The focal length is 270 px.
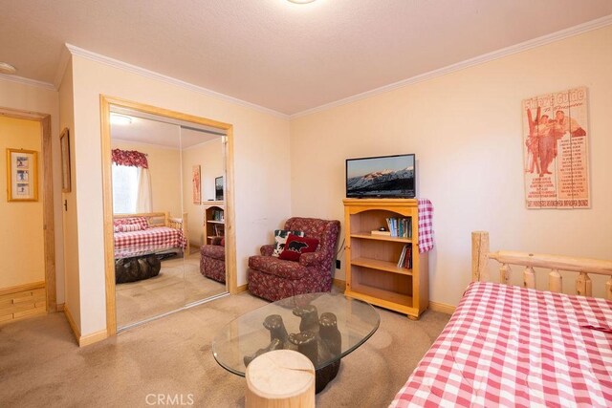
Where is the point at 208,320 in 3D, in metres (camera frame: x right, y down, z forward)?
(-0.97, 1.16, 2.65)

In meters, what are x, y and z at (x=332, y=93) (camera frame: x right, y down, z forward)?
(0.32, -1.36, 3.27)

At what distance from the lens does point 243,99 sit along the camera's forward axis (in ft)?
11.3

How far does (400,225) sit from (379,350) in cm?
125

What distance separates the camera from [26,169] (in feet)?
11.6

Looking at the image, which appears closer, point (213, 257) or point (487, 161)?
point (487, 161)

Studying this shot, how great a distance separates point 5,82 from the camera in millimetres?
2576

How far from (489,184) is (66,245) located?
4.20m

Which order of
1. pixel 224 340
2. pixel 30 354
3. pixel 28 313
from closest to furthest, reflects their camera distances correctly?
1. pixel 224 340
2. pixel 30 354
3. pixel 28 313

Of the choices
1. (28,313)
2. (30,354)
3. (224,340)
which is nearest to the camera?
(224,340)

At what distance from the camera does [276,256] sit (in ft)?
11.2

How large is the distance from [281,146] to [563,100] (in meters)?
3.11

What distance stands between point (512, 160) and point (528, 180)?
21 centimetres

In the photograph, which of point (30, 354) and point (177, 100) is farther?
point (177, 100)

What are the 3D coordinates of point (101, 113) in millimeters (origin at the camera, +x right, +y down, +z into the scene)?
(-1784, -794, 2326)

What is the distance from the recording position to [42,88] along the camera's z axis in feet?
9.12

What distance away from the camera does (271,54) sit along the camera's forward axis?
236cm

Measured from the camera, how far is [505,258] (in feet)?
5.35

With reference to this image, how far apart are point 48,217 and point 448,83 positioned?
14.4ft

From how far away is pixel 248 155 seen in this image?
358 centimetres

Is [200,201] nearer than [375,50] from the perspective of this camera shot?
No

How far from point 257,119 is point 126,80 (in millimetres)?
1583

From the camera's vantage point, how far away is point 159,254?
3.04 m
